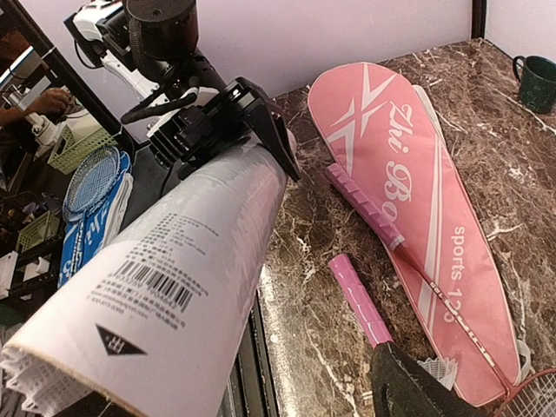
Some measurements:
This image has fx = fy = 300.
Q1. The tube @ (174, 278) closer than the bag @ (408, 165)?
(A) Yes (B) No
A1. (A) Yes

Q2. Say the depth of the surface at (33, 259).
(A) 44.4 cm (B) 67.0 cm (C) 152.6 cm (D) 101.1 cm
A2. (B) 67.0 cm

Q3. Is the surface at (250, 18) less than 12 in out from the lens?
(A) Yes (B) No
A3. (B) No

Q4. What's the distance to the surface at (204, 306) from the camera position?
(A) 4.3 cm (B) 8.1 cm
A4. (B) 8.1 cm

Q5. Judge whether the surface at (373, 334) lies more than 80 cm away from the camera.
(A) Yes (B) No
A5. (B) No

